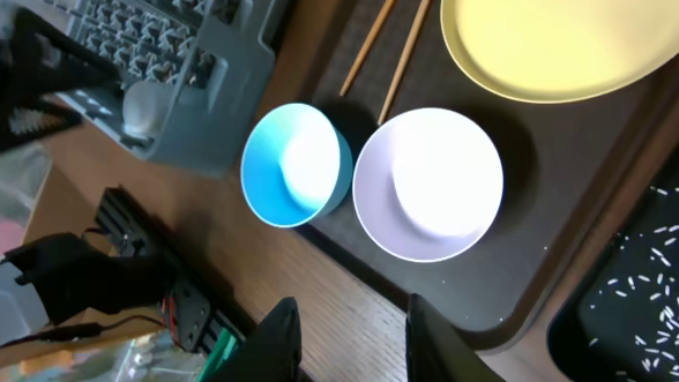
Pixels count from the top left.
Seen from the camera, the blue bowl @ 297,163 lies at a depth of 41cm.
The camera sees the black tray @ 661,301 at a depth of 24cm.
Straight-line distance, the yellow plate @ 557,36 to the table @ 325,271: 29cm.
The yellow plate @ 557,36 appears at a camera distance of 29cm.
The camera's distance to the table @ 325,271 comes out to 38cm.
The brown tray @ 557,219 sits 28cm from the camera.
